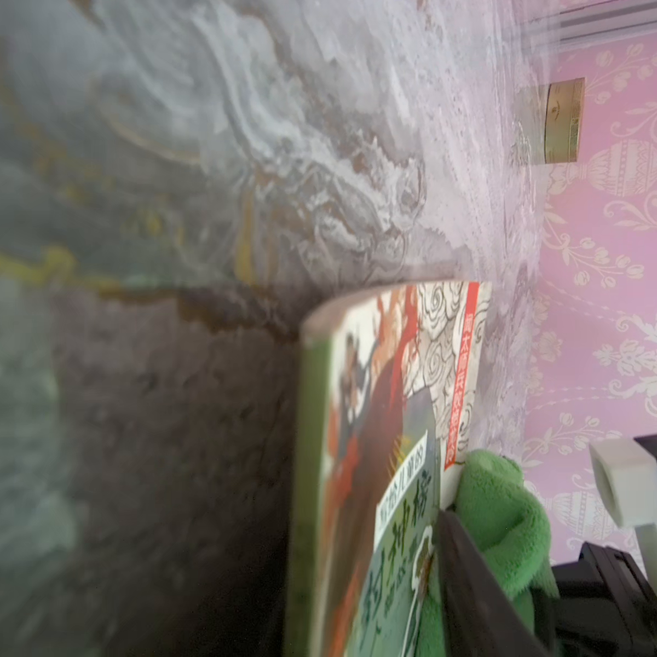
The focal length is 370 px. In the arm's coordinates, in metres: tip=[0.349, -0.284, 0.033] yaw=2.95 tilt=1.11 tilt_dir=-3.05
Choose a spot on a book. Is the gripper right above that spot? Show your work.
Book: at (391, 343)
Spot straight below the gripper: (378, 531)
Offset right in the picture: about 0.003 m
Offset up in the picture: about 0.046 m
Picture right, in the arm's axes = (cos(yaw), sin(yaw)) = (cos(2.95), sin(2.95)) = (-0.982, 0.190)
Picture up, in the arm's axes = (-sin(yaw), cos(yaw)) = (-0.190, -0.982)
Move = offset right * picture right + offset up * picture up = 0.003 * (-0.982, 0.190) + 0.046 * (-0.190, -0.982) = (-0.012, -0.045) m
New position = tip + move = (0.349, -0.284) + (-0.012, -0.045) = (0.337, -0.329) m
Length of the move = sqrt((-0.012)^2 + (-0.045)^2) = 0.047 m
Lined up (within 0.02 m)? 0.047 >= 0.02, so no
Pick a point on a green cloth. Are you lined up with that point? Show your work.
Green cloth: at (500, 512)
Spot straight below the gripper: (378, 531)
Offset right in the picture: about 0.106 m
Offset up in the picture: about -0.063 m (measured in the arm's xy plane; from this camera angle, the point appears above the landing spot)
Picture right, in the arm's axes = (cos(yaw), sin(yaw)) = (cos(2.95), sin(2.95)) = (-0.982, 0.190)
Picture up, in the arm's axes = (-sin(yaw), cos(yaw)) = (-0.190, -0.982)
Move = offset right * picture right + offset up * picture up = 0.106 * (-0.982, 0.190) + (-0.063) * (-0.190, -0.982) = (-0.092, 0.082) m
New position = tip + move = (0.349, -0.284) + (-0.092, 0.082) = (0.257, -0.202) m
Length of the move = sqrt((-0.092)^2 + 0.082^2) = 0.123 m
Lined up (within 0.02 m)? 0.123 >= 0.02, so no
